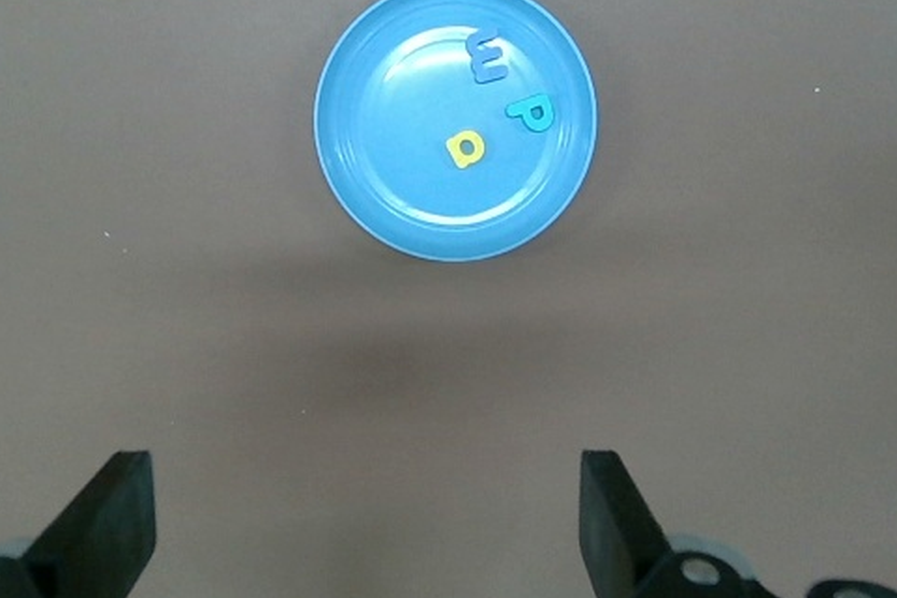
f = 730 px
Determine the axial distance between the fingertips and the blue plate at (456,96). In centimetres, please. 36.8
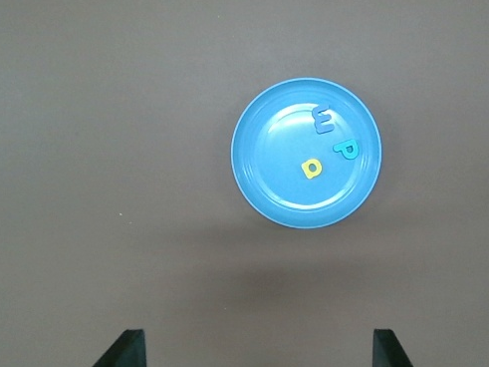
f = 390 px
Determine the axial distance between the fingertips and the blue plate at (307,143). In centimetres, please. 36.9
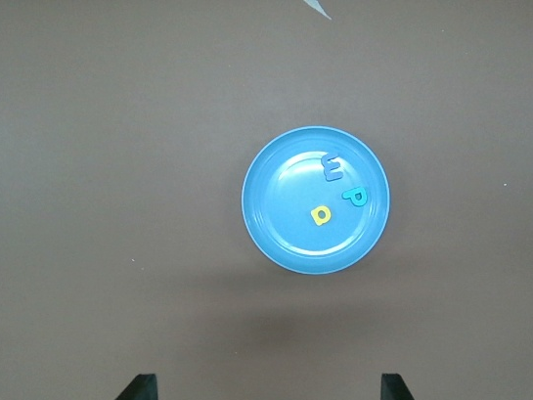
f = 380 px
Determine the axial distance between the fingertips and the blue plate at (316,188). In centimetres, please. 36.8
